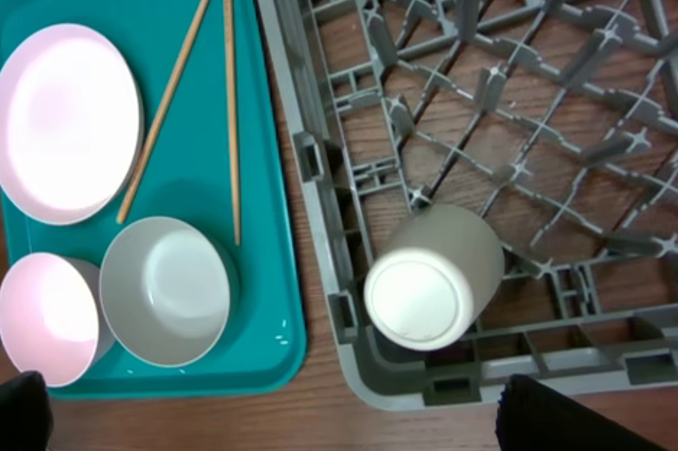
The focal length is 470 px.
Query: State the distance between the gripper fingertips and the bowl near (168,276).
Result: I estimate 336 mm.
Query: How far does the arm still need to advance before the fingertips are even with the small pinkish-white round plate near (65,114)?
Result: Roughly 385 mm.
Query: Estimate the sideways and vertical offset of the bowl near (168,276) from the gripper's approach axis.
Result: Shift 94 mm to the left and 143 mm down.
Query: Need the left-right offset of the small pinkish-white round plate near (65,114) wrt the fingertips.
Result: Best guess: 203 mm to the left.
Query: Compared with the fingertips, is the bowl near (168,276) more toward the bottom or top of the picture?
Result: The bowl near (168,276) is nearer the top of the picture than the fingertips.
